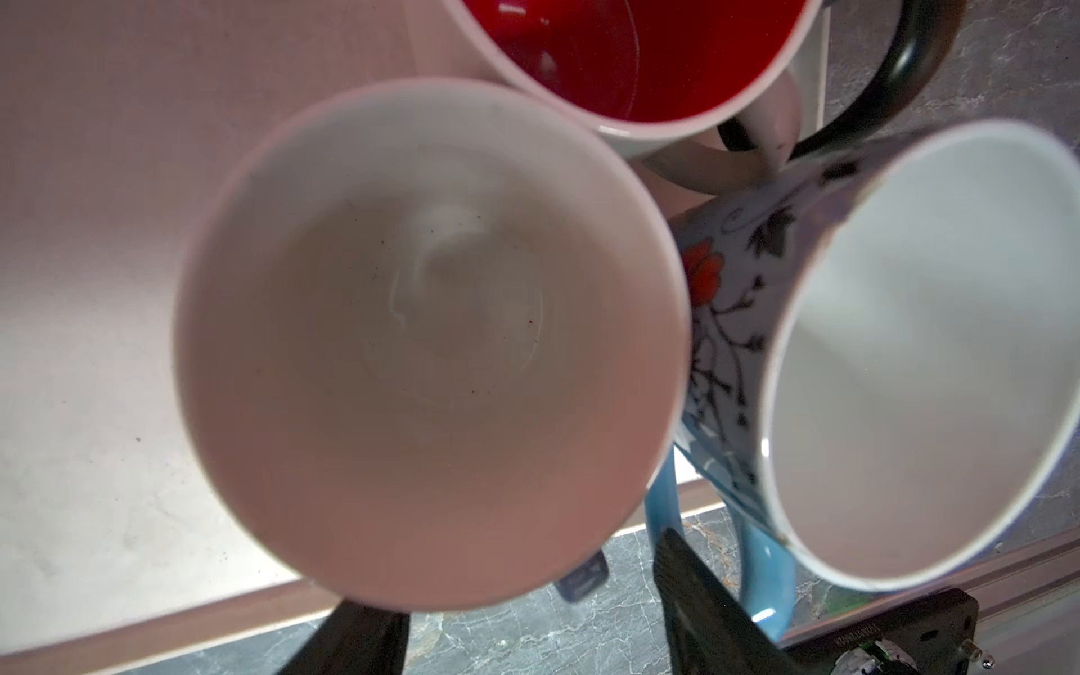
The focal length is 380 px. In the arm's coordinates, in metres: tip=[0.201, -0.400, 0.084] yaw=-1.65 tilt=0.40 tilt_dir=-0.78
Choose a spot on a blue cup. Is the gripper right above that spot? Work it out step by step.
Blue cup: at (924, 351)
Spot straight below the gripper: (493, 433)
Gap right in the picture ≈ 0.097 m
Gap up in the picture ≈ 0.046 m
Picture right, in the arm's axes = (cos(yaw), sin(yaw)) = (cos(-1.65), sin(-1.65)) = (-0.079, -0.997)
Picture up, in the arm's axes = (-sin(yaw), cos(yaw)) = (0.997, -0.079)
Move = gap right × picture right + gap up × picture up = 0.097 × (-0.079, -0.997) + 0.046 × (0.997, -0.079) = (0.038, -0.100) m
New position = tip + move = (0.201, -0.400) + (0.038, -0.100) = (0.239, -0.500) m
Length of the move = √(0.038² + (-0.100)²) = 0.107 m
Lined up (within 0.02 m)? 0.107 ≥ 0.02, so no
